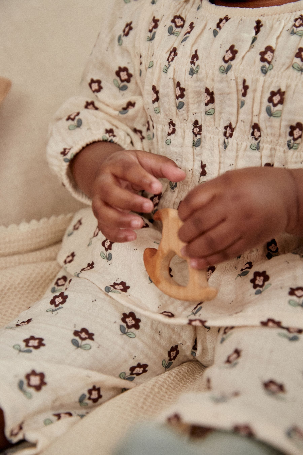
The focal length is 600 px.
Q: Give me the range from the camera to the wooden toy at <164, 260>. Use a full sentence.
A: The z-distance from the camera to the wooden toy at <164, 260> is 39.7 centimeters.
